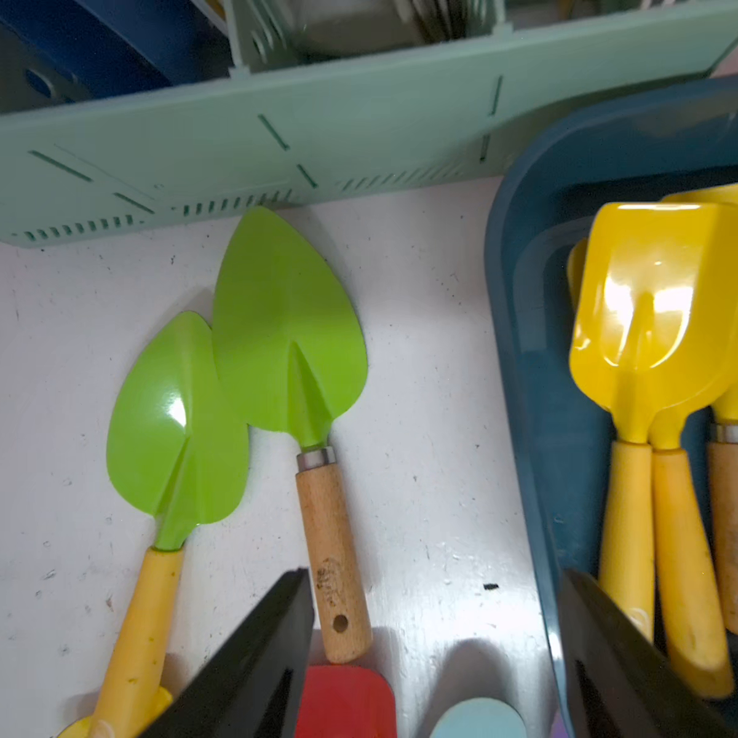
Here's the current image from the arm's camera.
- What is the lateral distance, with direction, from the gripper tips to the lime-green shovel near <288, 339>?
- Left by 2.9 inches
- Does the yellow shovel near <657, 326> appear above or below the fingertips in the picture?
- Above
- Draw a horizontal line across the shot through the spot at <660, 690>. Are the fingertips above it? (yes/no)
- Yes
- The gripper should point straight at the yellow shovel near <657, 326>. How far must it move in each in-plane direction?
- Right by 3.9 inches, then up by 0.8 inches
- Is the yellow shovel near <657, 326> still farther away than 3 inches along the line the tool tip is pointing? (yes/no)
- Yes
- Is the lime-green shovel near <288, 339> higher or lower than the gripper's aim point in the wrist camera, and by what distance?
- Up by 0.1 inches
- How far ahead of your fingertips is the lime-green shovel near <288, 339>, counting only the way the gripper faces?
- 5.1 inches
